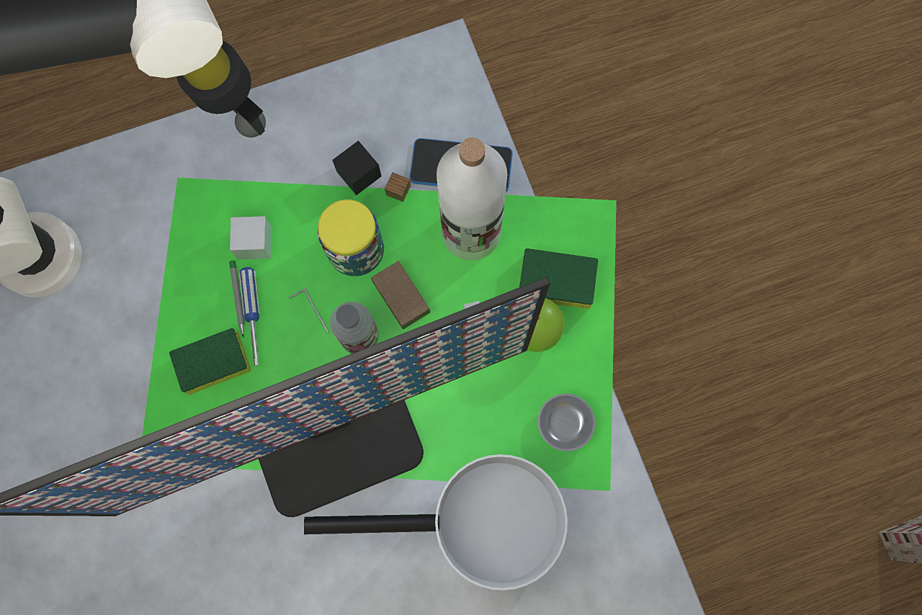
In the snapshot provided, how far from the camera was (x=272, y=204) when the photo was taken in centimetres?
136.5

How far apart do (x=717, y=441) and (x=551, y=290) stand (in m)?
0.988

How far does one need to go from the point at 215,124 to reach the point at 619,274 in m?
1.123

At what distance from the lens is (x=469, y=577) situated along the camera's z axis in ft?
3.827

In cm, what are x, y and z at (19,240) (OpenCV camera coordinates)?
(-57.3, -8.7, 117.6)

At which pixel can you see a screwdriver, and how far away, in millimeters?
[251, 306], 1308 millimeters

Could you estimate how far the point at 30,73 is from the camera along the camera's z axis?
2.331m

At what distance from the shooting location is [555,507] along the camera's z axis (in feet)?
4.081

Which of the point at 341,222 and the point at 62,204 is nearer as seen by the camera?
the point at 341,222

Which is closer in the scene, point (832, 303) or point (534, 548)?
point (534, 548)

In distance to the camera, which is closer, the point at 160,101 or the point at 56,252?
the point at 56,252

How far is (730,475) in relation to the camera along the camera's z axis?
6.843ft

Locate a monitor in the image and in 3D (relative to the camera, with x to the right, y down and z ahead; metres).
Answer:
[297,420], at (-0.184, 0.127, 1.022)

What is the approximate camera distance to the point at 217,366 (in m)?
1.277

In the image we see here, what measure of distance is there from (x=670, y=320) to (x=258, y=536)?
1.236 metres

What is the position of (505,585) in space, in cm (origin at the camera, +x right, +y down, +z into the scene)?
(5.7, 36.0, 117.7)

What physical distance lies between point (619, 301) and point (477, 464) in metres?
1.034

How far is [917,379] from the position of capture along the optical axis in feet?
6.997

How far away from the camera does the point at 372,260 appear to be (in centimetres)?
129.7
